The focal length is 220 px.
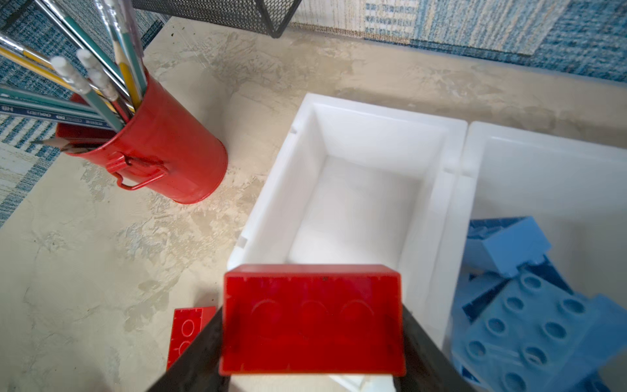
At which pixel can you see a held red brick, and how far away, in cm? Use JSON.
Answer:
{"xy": [312, 319], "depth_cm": 6.7}

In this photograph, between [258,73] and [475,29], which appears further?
[258,73]

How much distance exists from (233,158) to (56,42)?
1.293 feet

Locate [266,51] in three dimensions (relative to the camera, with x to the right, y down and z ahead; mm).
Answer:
(-66, -203, 336)

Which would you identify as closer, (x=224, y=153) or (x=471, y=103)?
(x=471, y=103)

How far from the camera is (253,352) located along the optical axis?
66mm

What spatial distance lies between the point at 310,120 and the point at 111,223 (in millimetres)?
302

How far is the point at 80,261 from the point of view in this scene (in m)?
0.283

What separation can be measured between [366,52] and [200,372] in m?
0.334

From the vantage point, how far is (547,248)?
0.401 feet

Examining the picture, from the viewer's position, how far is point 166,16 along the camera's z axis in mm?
447

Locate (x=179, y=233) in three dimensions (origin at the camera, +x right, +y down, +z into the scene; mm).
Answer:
(-155, 44, 262)

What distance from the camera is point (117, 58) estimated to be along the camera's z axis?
15.0 cm

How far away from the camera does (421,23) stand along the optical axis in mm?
272

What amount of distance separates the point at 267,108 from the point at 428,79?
19.8 centimetres

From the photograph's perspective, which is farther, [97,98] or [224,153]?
[224,153]

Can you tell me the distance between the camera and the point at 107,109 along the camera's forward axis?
0.149 m

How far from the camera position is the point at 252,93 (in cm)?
31.2
